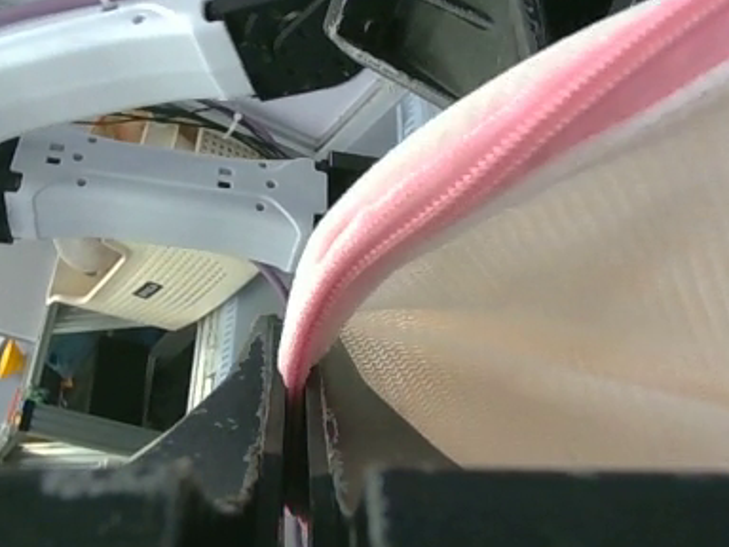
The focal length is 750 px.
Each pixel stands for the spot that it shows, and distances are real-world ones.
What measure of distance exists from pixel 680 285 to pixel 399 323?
0.052m

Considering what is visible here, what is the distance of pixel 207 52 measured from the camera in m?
0.333

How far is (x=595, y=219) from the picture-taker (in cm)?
13.2

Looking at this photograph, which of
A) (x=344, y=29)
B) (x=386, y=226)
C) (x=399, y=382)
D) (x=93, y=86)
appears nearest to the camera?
(x=386, y=226)

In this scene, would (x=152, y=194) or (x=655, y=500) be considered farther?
(x=152, y=194)

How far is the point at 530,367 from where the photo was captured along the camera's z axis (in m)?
0.150

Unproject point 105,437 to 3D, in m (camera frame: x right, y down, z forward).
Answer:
(-0.757, 0.479, 2.143)

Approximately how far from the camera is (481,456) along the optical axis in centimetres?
14.5

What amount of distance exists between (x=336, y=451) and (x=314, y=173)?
0.414m

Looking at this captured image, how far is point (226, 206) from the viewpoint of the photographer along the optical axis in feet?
1.472

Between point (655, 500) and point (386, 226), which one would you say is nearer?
point (655, 500)

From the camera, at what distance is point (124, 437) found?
7.204 ft

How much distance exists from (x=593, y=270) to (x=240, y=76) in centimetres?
24.6

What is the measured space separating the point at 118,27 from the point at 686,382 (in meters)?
0.286

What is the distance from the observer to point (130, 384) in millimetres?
2845

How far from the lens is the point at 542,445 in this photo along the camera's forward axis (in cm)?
14.9

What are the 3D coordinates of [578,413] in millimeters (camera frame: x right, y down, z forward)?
(41, 27, 150)

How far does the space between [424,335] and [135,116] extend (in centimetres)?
71.1

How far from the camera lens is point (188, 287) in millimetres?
936

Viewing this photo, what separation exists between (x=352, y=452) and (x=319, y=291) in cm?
3.3

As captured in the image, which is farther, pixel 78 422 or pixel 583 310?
pixel 78 422

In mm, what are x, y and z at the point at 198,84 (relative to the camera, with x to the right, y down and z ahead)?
(-81, -92, 351)

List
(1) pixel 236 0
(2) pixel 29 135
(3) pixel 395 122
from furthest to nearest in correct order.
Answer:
1. (3) pixel 395 122
2. (2) pixel 29 135
3. (1) pixel 236 0
